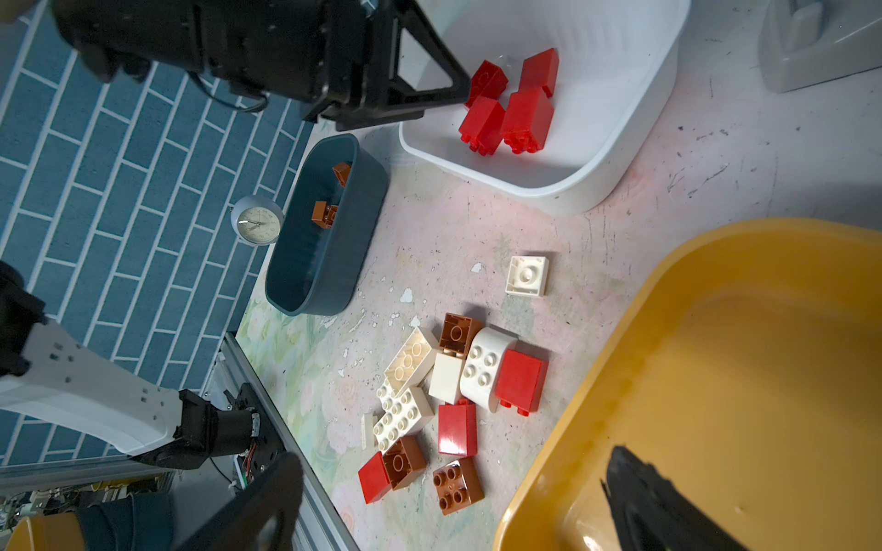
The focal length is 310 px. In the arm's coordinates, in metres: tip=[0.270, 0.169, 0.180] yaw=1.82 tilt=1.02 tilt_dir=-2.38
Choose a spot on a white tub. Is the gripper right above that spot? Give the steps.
White tub: pixel (613, 39)
Spot straight below the gripper: (563, 442)
Offset right in the image ≈ 0.072 m
Offset up in the image ≈ 0.298 m
Image right, in the arm's axes = (cos(yaw), sin(yaw)) = (cos(1.82), sin(1.82)) = (-0.247, 0.969)
Image up, in the arm's axes = (-sin(yaw), cos(yaw)) = (-0.969, -0.247)
Move = offset right × image right + offset up × image up = 0.072 × (-0.247, 0.969) + 0.298 × (-0.969, -0.247) = (-0.307, -0.004) m
Goal = tip + move = (0.270, 0.169) + (-0.307, -0.004) = (-0.037, 0.165) m
Length of the move = √((-0.307)² + (-0.004)²) = 0.307 m
Lined up (within 0.02 m)? 0.307 ≥ 0.02, so no
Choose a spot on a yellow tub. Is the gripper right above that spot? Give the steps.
Yellow tub: pixel (733, 381)
Spot straight below the gripper: (563, 442)
Offset right in the image ≈ 0.084 m
Offset up in the image ≈ 0.030 m
Image right, in the arm's axes = (cos(yaw), sin(yaw)) = (cos(1.82), sin(1.82)) = (-0.247, 0.969)
Image up, in the arm's axes = (-sin(yaw), cos(yaw)) = (-0.969, -0.247)
Move = offset right × image right + offset up × image up = 0.084 × (-0.247, 0.969) + 0.030 × (-0.969, -0.247) = (-0.050, 0.074) m
Goal = tip + move = (0.270, 0.169) + (-0.050, 0.074) = (0.220, 0.243) m
Length of the move = √((-0.050)² + 0.074²) = 0.089 m
Lined up (within 0.02 m)? 0.089 ≥ 0.02, so no
